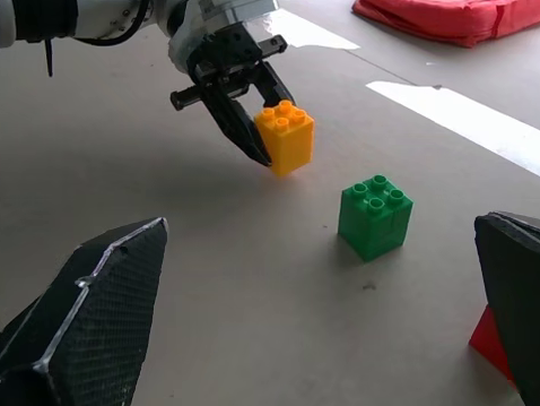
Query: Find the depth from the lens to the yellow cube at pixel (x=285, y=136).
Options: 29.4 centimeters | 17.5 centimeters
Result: 29.4 centimeters
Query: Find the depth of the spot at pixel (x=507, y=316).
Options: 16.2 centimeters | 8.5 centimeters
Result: 8.5 centimeters
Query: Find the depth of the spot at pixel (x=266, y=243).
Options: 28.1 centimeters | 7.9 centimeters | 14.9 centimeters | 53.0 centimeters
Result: 28.1 centimeters
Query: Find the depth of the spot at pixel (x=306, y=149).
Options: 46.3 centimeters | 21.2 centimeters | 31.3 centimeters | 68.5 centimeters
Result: 31.3 centimeters
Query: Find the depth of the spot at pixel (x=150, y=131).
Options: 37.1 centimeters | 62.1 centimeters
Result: 37.1 centimeters
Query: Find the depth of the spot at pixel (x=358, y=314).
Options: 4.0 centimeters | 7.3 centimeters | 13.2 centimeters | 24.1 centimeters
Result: 24.1 centimeters
